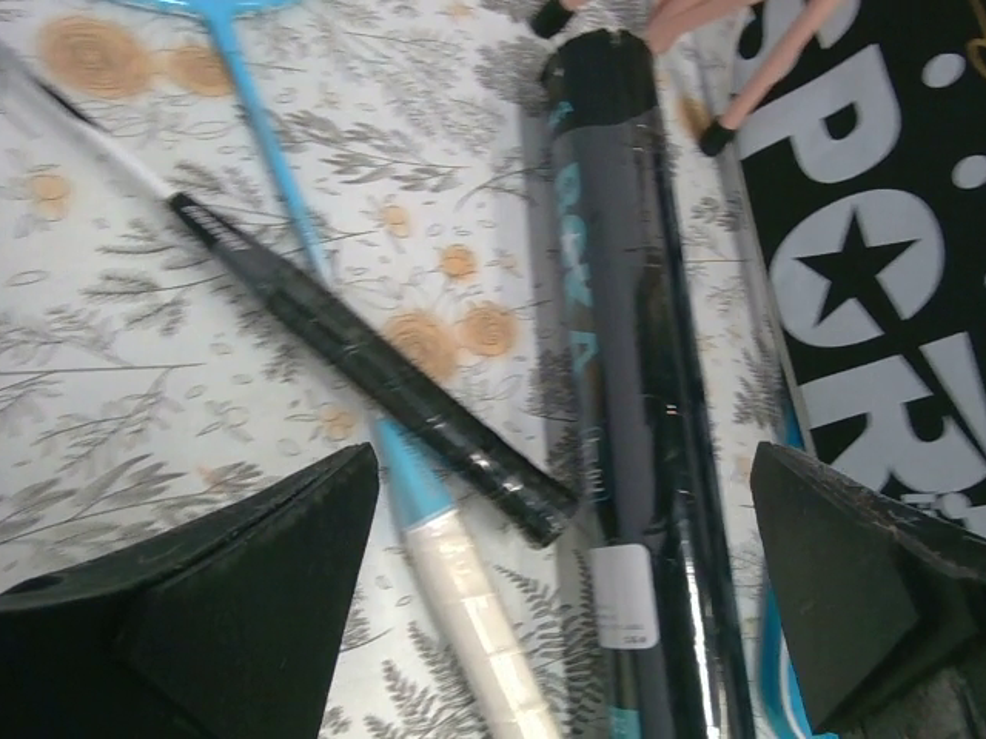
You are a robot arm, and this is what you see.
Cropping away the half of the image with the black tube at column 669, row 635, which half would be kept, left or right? Left
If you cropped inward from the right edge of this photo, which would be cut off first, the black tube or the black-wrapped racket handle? The black tube
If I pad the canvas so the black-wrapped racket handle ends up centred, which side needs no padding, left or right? Right
